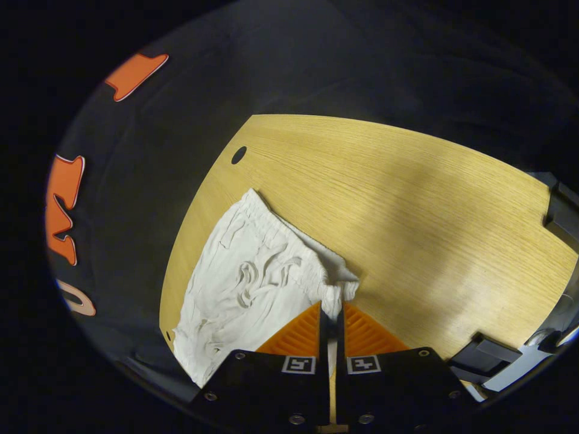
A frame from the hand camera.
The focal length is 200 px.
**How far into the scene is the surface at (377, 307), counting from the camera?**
6.0 inches.

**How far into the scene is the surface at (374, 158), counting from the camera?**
8.2 inches.

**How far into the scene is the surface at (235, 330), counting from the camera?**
10.1 inches.

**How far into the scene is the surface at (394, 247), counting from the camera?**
6.4 inches.

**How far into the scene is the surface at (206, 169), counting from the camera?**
21.2 inches.

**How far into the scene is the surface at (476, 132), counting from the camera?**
16.1 inches.

